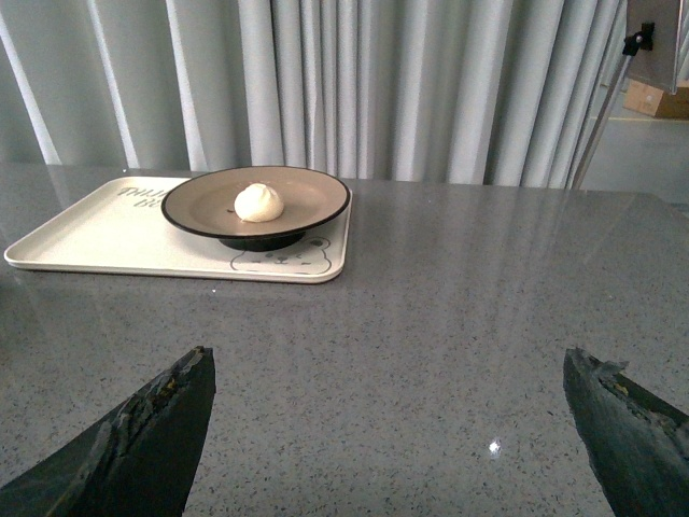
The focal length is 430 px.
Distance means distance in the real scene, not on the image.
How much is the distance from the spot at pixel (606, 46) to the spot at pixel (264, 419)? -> Measured in 3D, the distance from the spot at pixel (606, 46) to the spot at pixel (264, 419) is 0.666 m.
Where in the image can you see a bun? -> (258, 203)
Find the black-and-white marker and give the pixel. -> I can't find the black-and-white marker in this picture.
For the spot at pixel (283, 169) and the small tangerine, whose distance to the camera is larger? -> I don't see the small tangerine anywhere in the frame.
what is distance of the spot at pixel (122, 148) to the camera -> The z-distance from the camera to the spot at pixel (122, 148) is 0.762 m.
